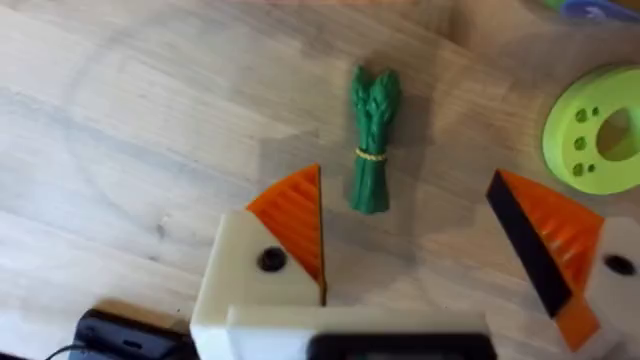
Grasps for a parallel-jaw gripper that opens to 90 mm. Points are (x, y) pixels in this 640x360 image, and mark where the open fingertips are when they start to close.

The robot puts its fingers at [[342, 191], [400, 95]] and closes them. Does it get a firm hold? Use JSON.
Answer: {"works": false, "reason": "finger_hits_object"}

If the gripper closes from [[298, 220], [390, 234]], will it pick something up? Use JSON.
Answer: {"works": false, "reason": "misses"}

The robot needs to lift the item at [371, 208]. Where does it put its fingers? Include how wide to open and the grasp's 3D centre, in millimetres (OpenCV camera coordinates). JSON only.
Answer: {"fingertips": [[341, 140], [399, 140]], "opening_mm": 41, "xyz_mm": [38, -31, 259]}

